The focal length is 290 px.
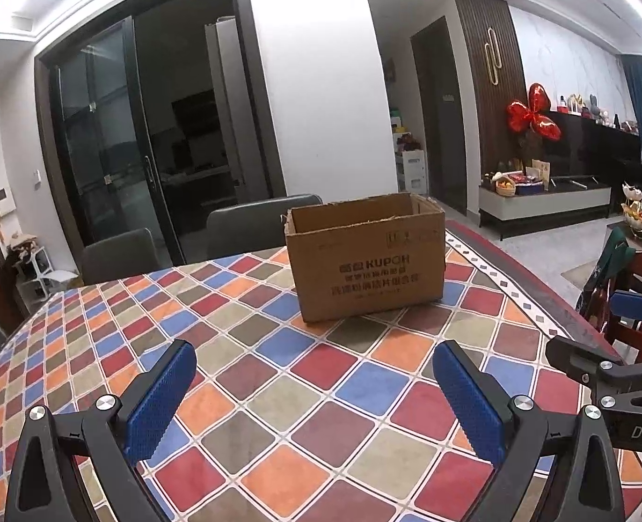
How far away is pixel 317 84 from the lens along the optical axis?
47.86 inches

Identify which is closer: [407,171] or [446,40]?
[446,40]

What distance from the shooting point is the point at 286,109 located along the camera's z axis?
4.132 feet

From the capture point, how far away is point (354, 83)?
4.021ft

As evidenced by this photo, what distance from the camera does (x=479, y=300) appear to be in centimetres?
42.3

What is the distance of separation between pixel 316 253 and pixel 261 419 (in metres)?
0.226

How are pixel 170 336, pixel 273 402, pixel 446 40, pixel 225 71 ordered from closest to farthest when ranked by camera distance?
pixel 273 402
pixel 170 336
pixel 225 71
pixel 446 40

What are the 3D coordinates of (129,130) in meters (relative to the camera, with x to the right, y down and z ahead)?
(-1.110, -0.759, 1.276)

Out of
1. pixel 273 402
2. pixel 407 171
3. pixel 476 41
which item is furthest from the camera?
pixel 407 171

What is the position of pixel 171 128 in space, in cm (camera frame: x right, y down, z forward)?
(-187.2, -166.5, 298.3)

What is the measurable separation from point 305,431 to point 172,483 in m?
0.167

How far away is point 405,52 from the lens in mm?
2852

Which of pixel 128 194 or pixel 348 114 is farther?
pixel 128 194

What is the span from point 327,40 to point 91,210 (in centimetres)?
176.3

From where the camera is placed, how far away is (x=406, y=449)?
235 mm

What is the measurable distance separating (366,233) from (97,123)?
1835 mm

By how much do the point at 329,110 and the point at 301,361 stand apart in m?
1.259

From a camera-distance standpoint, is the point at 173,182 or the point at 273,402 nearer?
the point at 273,402

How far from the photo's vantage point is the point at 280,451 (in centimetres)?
25.4

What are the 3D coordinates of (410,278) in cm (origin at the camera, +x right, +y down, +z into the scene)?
(13.4, 2.7, 41.7)

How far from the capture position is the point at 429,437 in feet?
0.792

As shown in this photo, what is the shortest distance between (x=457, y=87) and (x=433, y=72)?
1.803ft

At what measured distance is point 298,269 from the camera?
402 millimetres
